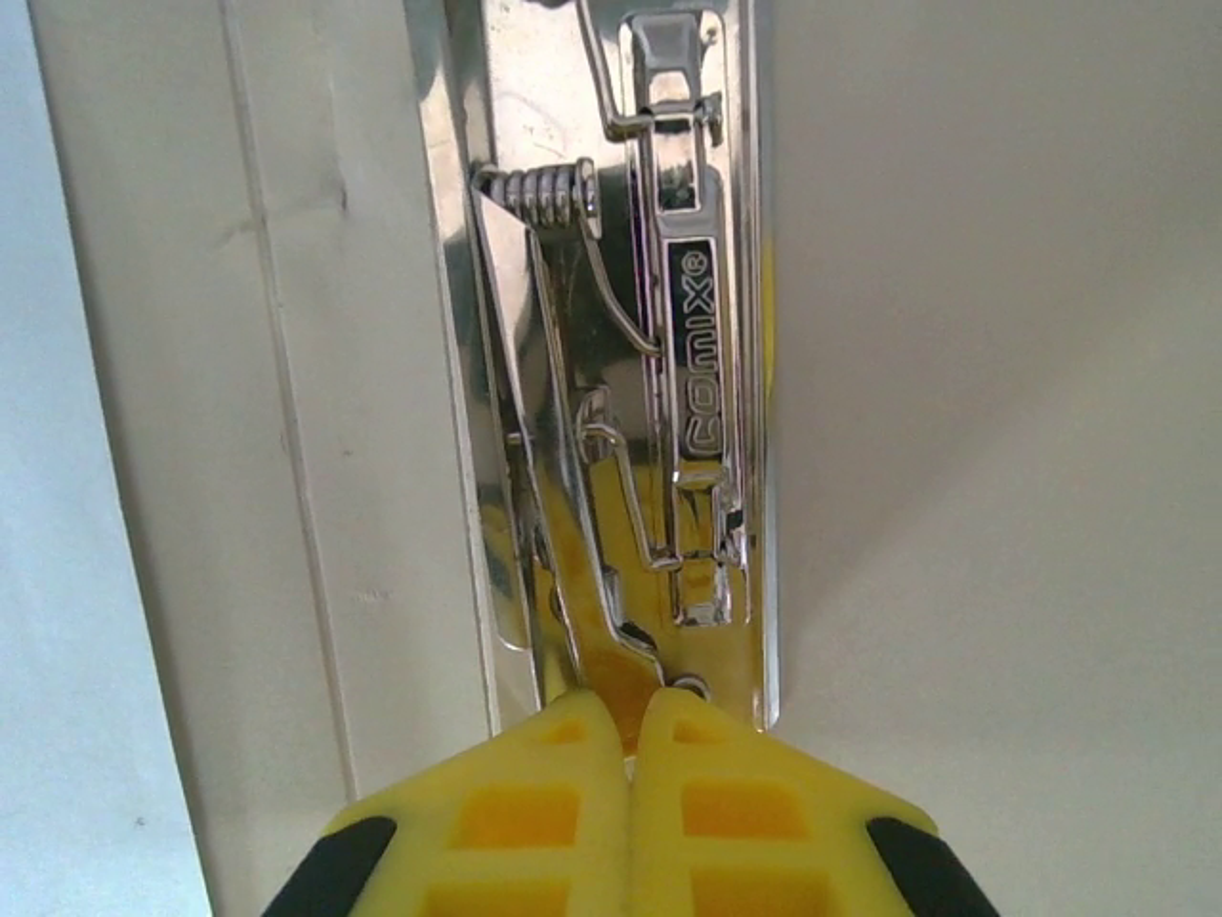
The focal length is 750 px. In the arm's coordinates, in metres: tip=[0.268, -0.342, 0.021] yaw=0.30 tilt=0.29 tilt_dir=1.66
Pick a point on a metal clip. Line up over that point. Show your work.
Metal clip: pixel (674, 384)
Where the gripper would land: (629, 730)
Offset right in the picture: about 0.004 m
Offset up in the picture: about 0.045 m
Picture right, in the arm's axes = (cos(yaw), sin(yaw)) = (cos(0.30), sin(0.30)) = (0.955, 0.296)
Picture up, in the arm's axes = (-sin(yaw), cos(yaw)) = (-0.296, 0.955)
Move = offset right * picture right + offset up * picture up = 0.004 * (0.955, 0.296) + 0.045 * (-0.296, 0.955) = (-0.009, 0.044) m
Goal = tip + move = (0.268, -0.342) + (-0.009, 0.044) = (0.259, -0.298) m
Length of the move = sqrt((-0.009)^2 + 0.044^2) = 0.045 m
Already lined up (within 0.02 m)? 0.045 >= 0.02, so no
